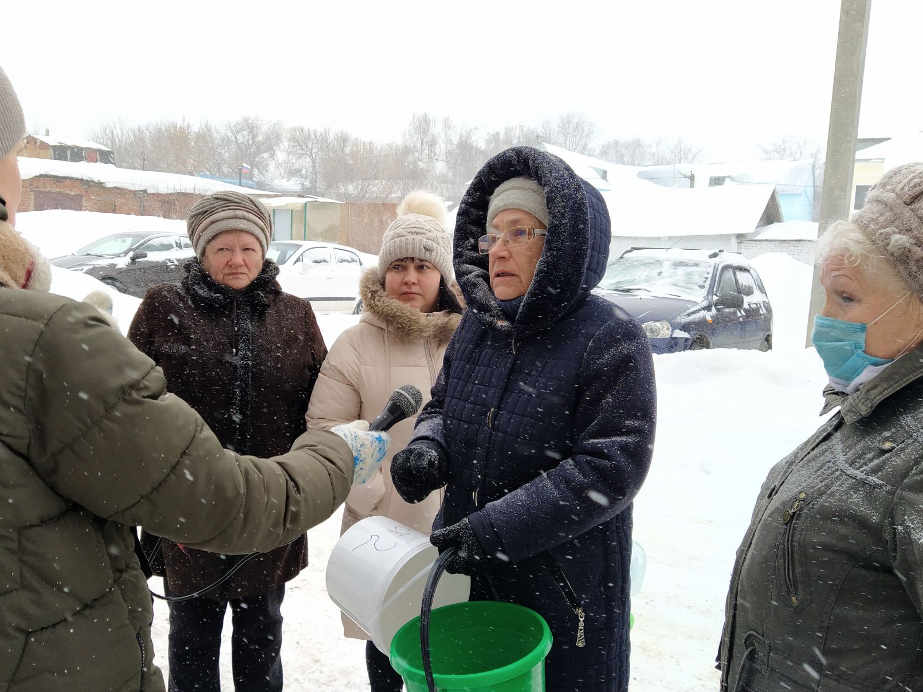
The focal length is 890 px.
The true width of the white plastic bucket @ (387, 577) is 0.23 m.
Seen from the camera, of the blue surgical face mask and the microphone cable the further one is the microphone cable.
